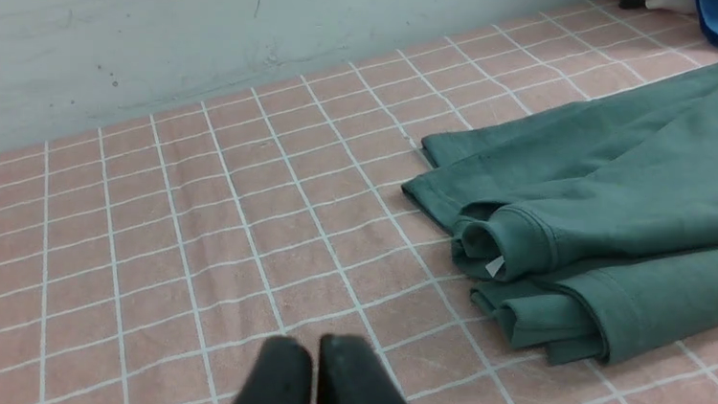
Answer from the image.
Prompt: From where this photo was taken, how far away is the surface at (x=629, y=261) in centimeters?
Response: 47.4

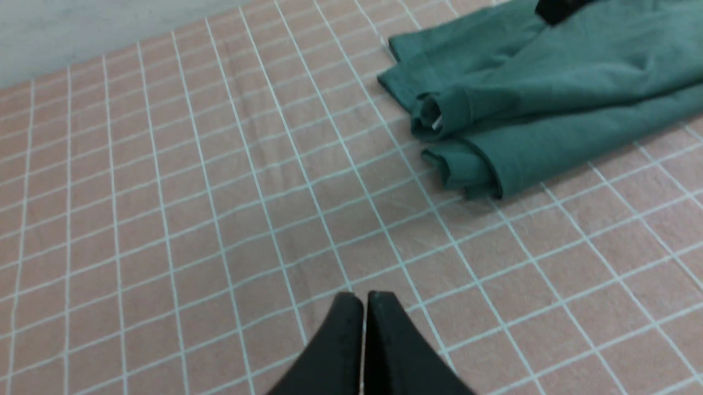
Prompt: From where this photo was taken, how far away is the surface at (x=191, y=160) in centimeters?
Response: 52.6

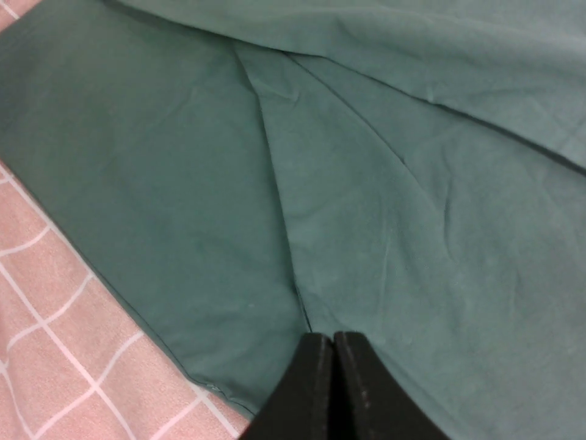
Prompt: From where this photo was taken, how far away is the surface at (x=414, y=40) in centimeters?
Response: 32.9

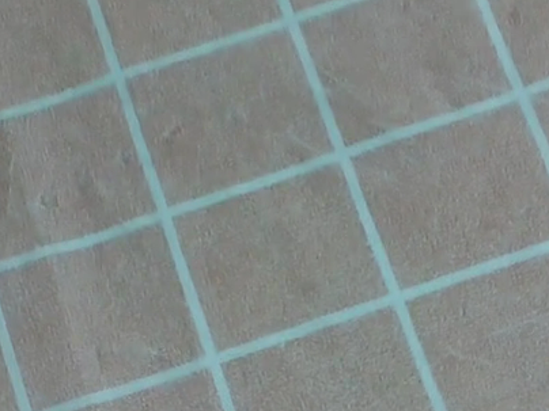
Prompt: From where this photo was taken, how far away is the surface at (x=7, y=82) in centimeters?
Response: 32.0

